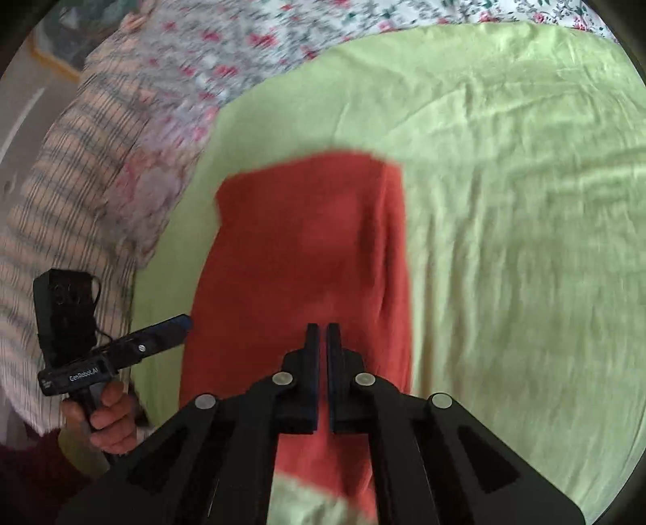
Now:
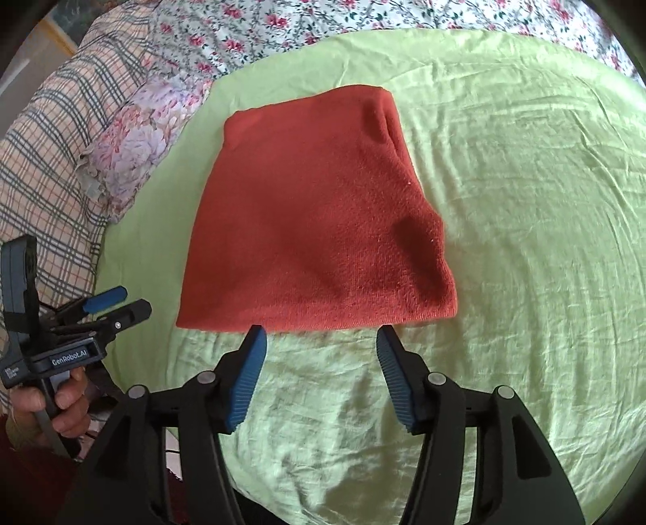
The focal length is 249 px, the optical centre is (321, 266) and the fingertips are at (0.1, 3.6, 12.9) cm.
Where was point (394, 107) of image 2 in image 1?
[399, 197]
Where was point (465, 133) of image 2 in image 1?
[505, 232]
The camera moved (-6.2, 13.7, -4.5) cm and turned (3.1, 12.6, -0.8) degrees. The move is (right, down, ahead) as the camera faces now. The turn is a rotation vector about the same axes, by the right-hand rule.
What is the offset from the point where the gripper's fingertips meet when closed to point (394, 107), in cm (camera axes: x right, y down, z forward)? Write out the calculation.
In image 1: (399, 197)
Lens distortion: too large to triangulate
Depth by eye ≈ 22.0 cm
Right of the camera ≈ 7.9 cm
Down from the camera ≈ -17.1 cm
Offset = (right, down, depth) - fingertips = (7.9, -17.1, 22.0) - (0.1, 3.6, 12.9) = (7.8, -20.7, 9.1) cm
Between the fingers? no
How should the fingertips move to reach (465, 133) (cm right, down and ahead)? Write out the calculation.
In image 1: (505, 232)
Lens distortion: too large to triangulate
Depth by eye ≈ 22.0 cm
Right of the camera ≈ 16.5 cm
Down from the camera ≈ -15.2 cm
Offset = (right, down, depth) - fingertips = (16.5, -15.2, 22.0) - (0.1, 3.6, 12.9) = (16.4, -18.8, 9.1) cm
Between the fingers? no
